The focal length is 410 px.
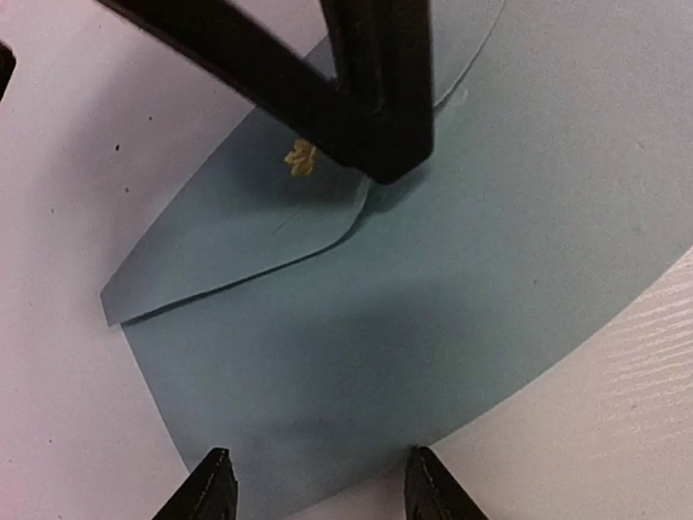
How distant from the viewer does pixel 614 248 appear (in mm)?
79

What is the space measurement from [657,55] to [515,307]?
7.4cm

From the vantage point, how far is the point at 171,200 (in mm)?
138

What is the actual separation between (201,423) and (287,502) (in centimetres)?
4.0

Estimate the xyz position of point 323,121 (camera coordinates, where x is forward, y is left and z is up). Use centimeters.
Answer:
(6.8, 0.4, 2.4)

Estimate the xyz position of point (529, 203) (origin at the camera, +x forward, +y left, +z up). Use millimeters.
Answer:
(88, -42, 13)

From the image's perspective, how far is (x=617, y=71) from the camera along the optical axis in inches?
3.08

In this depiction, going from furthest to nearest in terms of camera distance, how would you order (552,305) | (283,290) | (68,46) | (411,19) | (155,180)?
(68,46)
(155,180)
(283,290)
(552,305)
(411,19)

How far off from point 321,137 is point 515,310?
0.057m

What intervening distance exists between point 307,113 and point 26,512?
0.376 meters

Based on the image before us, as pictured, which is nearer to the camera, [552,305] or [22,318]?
[552,305]

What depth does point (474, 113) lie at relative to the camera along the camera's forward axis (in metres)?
0.094

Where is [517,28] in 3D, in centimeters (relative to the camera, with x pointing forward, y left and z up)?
(8.9, -4.5, 6.0)

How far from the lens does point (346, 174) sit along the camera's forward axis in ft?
0.350

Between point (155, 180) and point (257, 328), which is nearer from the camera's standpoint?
point (257, 328)

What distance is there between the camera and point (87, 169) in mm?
171

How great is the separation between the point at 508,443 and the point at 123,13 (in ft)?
0.367

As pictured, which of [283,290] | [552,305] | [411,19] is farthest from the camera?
[283,290]

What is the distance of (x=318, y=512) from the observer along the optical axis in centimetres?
10.6

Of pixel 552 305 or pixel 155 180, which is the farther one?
pixel 155 180

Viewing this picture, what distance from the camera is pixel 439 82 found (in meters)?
0.098

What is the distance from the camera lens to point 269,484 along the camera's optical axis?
0.114 metres

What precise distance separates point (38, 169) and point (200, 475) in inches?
9.05
